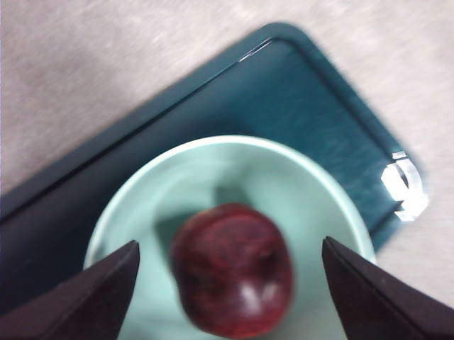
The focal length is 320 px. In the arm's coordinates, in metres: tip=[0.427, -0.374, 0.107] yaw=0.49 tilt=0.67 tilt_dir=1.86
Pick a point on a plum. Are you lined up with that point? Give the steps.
Plum: at (230, 262)
Where the gripper would land, going straight down: (226, 250)
Offset right in the image: about 0.001 m
Offset up in the image: about -0.004 m
Image right, in the arm's axes = (cos(yaw), sin(yaw)) = (cos(0.49), sin(0.49)) = (0.882, 0.471)
Image up, in the arm's axes = (-sin(yaw), cos(yaw)) = (-0.471, 0.882)
Move = offset right * image right + offset up * image up = 0.001 * (0.882, 0.471) + (-0.004) * (-0.471, 0.882) = (0.003, -0.003) m
Target = tip + move = (0.427, -0.374) + (0.003, -0.003) = (0.430, -0.377) m
Length of the move = sqrt(0.003^2 + (-0.003)^2) = 0.004 m
Lined up (within 0.02 m)? 0.004 < 0.02, so yes
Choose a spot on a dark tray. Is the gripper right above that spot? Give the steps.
Dark tray: at (272, 88)
Where the gripper would land, going straight down: (226, 250)
Offset right in the image: about 0.036 m
Offset up in the image: about 0.110 m
Image right, in the arm's axes = (cos(yaw), sin(yaw)) = (cos(0.49), sin(0.49)) = (0.882, 0.471)
Image up, in the arm's axes = (-sin(yaw), cos(yaw)) = (-0.471, 0.882)
Move = offset right * image right + offset up * image up = 0.036 * (0.882, 0.471) + 0.110 * (-0.471, 0.882) = (-0.020, 0.114) m
Target = tip + move = (0.427, -0.374) + (-0.020, 0.114) = (0.407, -0.260) m
Length of the move = sqrt((-0.020)^2 + 0.114^2) = 0.116 m
Lined up (within 0.02 m)? 0.116 >= 0.02, so no
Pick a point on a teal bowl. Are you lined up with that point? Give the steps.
Teal bowl: at (211, 171)
Where the gripper would land, going straight down: (226, 250)
Offset right in the image: about -0.006 m
Offset up in the image: about 0.043 m
Image right, in the arm's axes = (cos(yaw), sin(yaw)) = (cos(0.49), sin(0.49)) = (0.882, 0.471)
Image up, in the arm's axes = (-sin(yaw), cos(yaw)) = (-0.471, 0.882)
Move = offset right * image right + offset up * image up = -0.006 * (0.882, 0.471) + 0.043 * (-0.471, 0.882) = (-0.026, 0.035) m
Target = tip + move = (0.427, -0.374) + (-0.026, 0.035) = (0.401, -0.339) m
Length of the move = sqrt((-0.026)^2 + 0.035^2) = 0.044 m
Lined up (within 0.02 m)? 0.044 >= 0.02, so no
